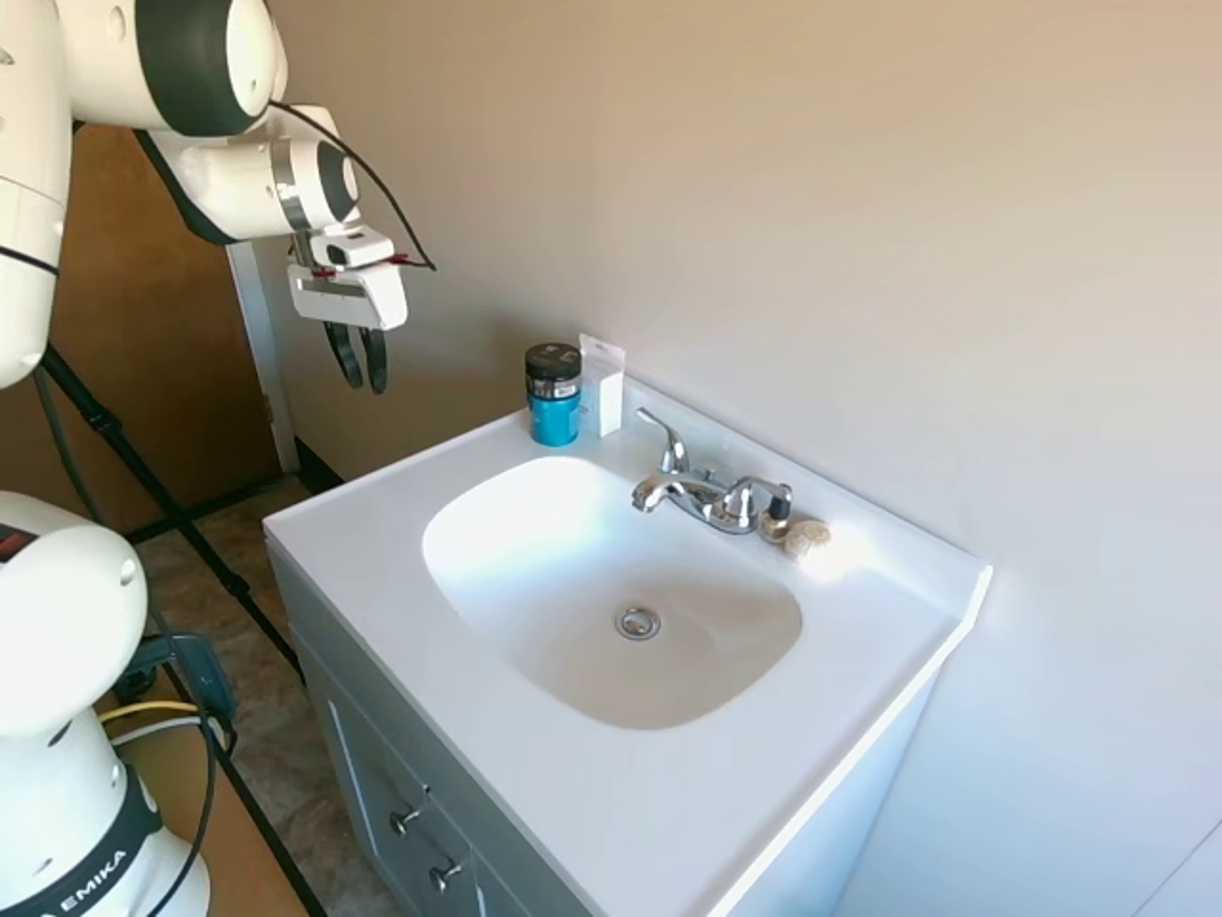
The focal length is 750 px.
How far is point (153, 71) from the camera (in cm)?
40.2
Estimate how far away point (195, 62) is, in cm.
40.3
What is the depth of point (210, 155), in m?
0.77
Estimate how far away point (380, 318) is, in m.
0.90
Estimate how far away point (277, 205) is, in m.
0.79
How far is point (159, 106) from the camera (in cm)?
41.9
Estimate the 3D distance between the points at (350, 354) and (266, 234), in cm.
22.4
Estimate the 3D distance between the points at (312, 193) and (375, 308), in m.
0.15
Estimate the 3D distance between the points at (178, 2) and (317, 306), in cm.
61.3
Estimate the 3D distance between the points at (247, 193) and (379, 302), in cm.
17.7
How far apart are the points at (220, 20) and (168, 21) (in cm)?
2.5
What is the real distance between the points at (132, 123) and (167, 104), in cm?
4.1
